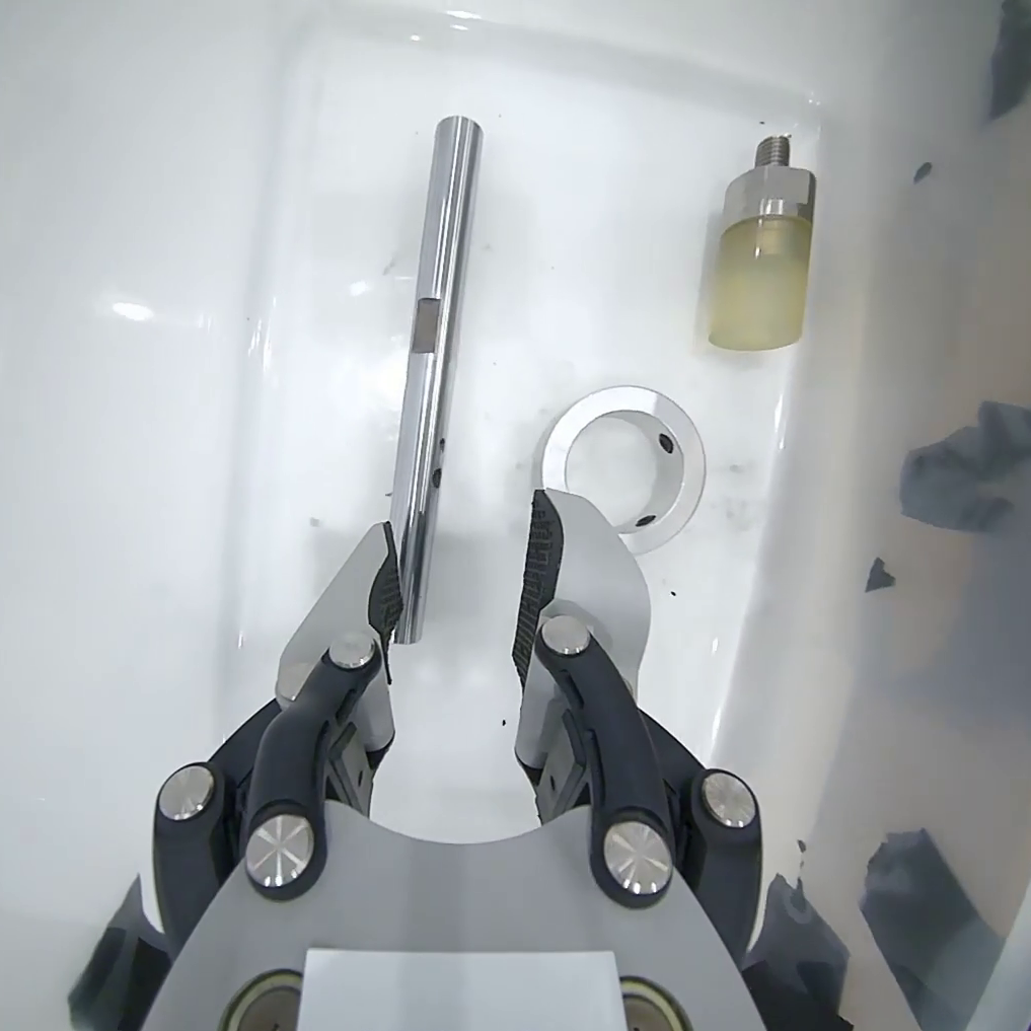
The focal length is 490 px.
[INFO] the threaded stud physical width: 2.6 centimetres
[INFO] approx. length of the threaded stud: 6.1 centimetres
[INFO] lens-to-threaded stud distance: 13.6 centimetres
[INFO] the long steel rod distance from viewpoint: 14.3 centimetres
